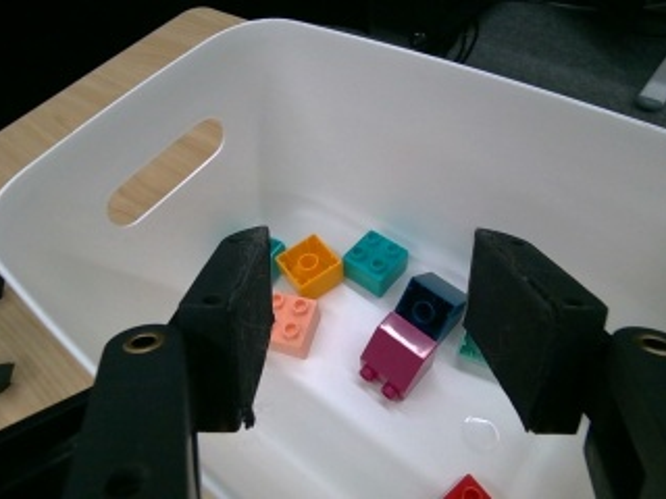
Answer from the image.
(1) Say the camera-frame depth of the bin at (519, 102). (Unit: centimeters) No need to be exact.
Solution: 19 cm.
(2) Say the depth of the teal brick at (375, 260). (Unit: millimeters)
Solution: 287 mm.
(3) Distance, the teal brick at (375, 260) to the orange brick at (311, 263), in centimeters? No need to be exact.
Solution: 4 cm.
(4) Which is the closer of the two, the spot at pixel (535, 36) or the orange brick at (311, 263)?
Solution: The orange brick at (311, 263).
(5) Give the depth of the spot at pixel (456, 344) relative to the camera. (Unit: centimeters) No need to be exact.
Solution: 27 cm.
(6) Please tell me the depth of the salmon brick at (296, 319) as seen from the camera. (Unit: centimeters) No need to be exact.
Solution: 27 cm.
